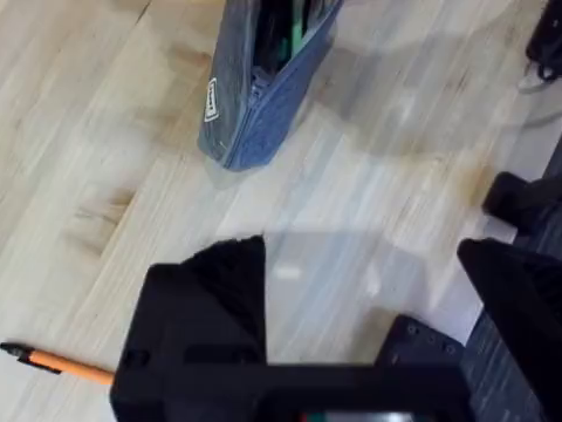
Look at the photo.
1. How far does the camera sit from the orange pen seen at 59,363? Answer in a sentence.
Looking through the camera, the orange pen seen at 59,363 is about 15.7 inches away.
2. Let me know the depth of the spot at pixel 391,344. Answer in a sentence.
Measured from the camera, the spot at pixel 391,344 is 16.0 inches away.
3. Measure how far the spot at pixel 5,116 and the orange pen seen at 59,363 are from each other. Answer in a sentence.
The distance from the spot at pixel 5,116 to the orange pen seen at 59,363 is 10.2 inches.
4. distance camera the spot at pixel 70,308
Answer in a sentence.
The depth of the spot at pixel 70,308 is 16.2 inches.
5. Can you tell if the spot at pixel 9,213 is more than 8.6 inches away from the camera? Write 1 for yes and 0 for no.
1
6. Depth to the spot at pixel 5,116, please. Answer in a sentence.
The camera sees the spot at pixel 5,116 at a depth of 17.1 inches.
